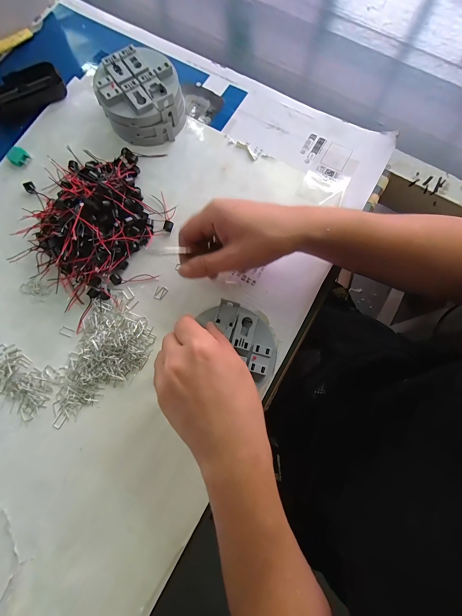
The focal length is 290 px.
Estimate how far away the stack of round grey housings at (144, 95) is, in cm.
37.6
